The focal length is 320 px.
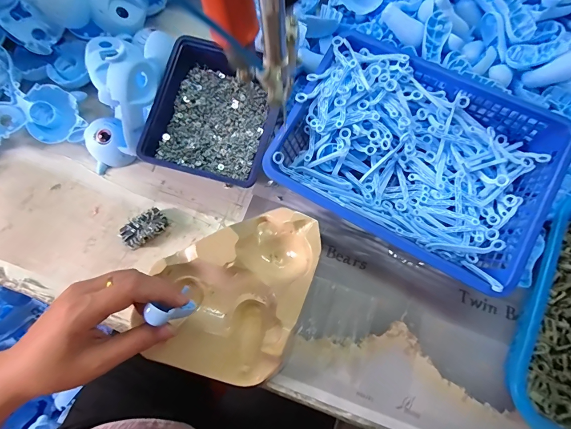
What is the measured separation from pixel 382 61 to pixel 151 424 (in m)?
0.52

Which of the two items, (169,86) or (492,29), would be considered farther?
(492,29)

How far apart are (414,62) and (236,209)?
27.8 cm

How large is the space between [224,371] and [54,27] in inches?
19.25

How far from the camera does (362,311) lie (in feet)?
1.22

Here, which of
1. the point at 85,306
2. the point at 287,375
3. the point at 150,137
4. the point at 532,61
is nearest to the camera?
the point at 85,306

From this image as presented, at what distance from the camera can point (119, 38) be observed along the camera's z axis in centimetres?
45.6

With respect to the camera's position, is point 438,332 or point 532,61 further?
point 532,61

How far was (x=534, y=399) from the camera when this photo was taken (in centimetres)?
31.1

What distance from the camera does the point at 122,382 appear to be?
0.46 metres

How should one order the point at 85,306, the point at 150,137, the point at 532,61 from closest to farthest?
1. the point at 85,306
2. the point at 150,137
3. the point at 532,61

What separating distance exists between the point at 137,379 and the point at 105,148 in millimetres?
325

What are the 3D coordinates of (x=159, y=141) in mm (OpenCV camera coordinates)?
(-153, -88, 394)

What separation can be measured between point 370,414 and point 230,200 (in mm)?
286

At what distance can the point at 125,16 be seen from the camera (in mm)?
460

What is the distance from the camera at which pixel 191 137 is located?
40.7 centimetres

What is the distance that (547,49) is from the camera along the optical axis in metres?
0.42

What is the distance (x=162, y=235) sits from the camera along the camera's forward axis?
0.40 meters

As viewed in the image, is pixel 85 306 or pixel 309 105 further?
pixel 309 105

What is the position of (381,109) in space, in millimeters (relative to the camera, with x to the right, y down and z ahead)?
(116, -126, 392)

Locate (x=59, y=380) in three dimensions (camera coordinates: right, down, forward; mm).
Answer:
(-166, 122, 239)

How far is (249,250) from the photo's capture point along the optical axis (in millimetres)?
359

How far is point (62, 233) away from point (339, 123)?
1.183 feet
